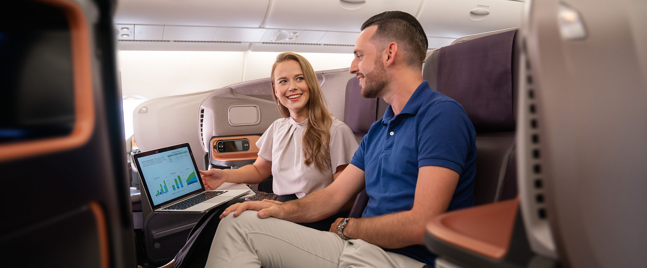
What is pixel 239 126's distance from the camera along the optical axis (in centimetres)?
308

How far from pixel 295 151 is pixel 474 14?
3.63 meters

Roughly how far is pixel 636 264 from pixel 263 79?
9.44 ft

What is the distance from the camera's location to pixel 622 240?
1.43ft

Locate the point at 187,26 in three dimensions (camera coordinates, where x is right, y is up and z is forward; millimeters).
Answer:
(-1552, 1227, 4172)

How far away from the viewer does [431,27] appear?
4672mm

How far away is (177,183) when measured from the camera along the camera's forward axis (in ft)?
5.48

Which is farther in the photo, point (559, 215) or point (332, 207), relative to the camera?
point (332, 207)

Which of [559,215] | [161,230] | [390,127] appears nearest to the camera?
[559,215]

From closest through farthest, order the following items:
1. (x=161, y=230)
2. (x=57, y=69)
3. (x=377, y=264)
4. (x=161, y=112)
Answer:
(x=57, y=69)
(x=377, y=264)
(x=161, y=230)
(x=161, y=112)

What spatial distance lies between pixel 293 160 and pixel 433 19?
3337 mm

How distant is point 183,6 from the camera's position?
3562 mm

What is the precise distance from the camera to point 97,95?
315 mm

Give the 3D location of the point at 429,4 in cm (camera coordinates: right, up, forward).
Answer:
(119, 146, 412)

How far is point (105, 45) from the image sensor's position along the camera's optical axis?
34 cm

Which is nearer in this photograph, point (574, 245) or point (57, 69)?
point (57, 69)

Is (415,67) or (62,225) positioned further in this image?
(415,67)

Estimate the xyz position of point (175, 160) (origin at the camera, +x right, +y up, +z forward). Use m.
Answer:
(-0.69, -0.13, 1.71)

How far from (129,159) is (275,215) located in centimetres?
397

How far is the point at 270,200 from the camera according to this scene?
53.9 inches

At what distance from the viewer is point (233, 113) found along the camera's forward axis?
3062 mm

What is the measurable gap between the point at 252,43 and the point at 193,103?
2.07 metres

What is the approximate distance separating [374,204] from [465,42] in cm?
63
